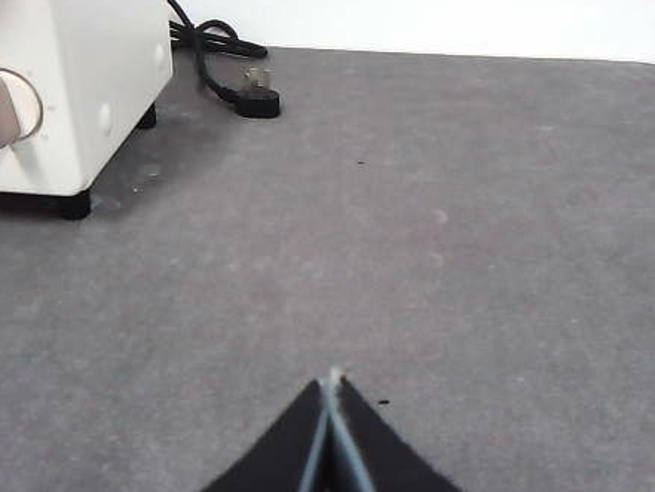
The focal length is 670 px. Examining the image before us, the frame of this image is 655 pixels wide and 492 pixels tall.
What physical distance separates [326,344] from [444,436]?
0.243 feet

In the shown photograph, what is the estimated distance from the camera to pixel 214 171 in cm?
47.0

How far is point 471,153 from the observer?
1.702ft

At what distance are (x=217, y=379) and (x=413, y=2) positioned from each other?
21.00 inches

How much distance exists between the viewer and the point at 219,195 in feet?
1.444

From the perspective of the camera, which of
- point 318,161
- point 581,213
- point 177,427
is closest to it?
point 177,427

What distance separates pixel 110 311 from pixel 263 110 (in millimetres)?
273

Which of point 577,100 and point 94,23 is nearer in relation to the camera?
point 94,23

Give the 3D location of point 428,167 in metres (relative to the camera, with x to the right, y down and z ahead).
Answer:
(0.074, -0.058, 0.494)

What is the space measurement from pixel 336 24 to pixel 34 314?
0.500 m

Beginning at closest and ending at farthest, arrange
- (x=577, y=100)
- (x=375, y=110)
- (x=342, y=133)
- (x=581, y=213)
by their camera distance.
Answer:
(x=581, y=213), (x=342, y=133), (x=375, y=110), (x=577, y=100)

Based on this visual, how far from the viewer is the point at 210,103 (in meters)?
0.577

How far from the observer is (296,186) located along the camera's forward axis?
457 mm

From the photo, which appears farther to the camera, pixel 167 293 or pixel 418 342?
pixel 167 293

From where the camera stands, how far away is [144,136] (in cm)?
51.1

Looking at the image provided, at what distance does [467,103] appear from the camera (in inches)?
24.03

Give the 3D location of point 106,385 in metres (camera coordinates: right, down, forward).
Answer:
(-0.096, 0.060, 0.289)

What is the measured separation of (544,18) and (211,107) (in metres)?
0.374

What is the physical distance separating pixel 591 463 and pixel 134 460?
0.181 metres

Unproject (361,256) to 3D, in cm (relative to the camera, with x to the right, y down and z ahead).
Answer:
(2.0, 0.6, 38.8)

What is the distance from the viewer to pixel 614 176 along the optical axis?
49.6 cm

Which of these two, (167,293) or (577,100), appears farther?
(577,100)

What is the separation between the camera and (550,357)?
32.1 centimetres
